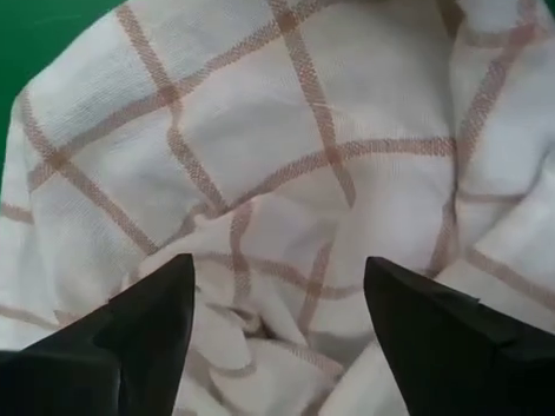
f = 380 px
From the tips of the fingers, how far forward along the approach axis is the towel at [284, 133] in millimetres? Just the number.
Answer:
61
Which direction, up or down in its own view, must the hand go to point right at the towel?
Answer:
up
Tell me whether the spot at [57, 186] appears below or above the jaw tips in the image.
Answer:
above
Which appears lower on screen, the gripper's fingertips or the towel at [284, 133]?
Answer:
the gripper's fingertips
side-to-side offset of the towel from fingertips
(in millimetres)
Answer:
right: 6
